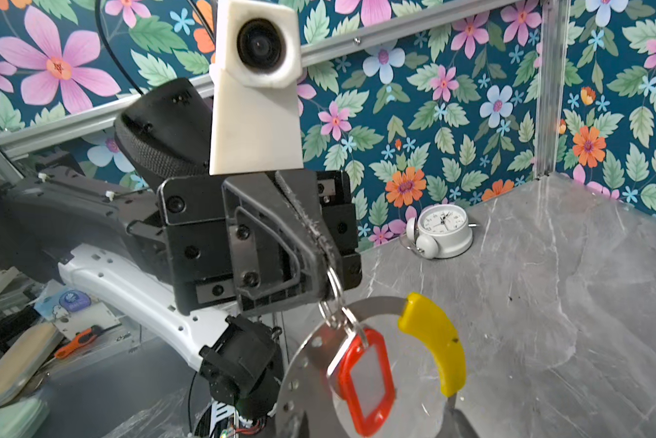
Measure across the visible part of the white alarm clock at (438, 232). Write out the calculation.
True size ~ 11.8 cm
Edge pixels: (432, 205), (445, 257)
Size in pixels = sqrt((445 - 432)**2 + (257 - 205)**2) = 54 px
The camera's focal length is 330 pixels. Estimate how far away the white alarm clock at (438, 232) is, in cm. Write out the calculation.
Depth = focal length * true size / size in pixels = 330 * 11.8 / 54 = 72.1 cm
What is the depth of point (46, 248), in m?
0.351
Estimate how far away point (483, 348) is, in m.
0.500
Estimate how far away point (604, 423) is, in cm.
38.9
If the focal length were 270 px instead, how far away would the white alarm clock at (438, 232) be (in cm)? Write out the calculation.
Depth = focal length * true size / size in pixels = 270 * 11.8 / 54 = 59.0 cm
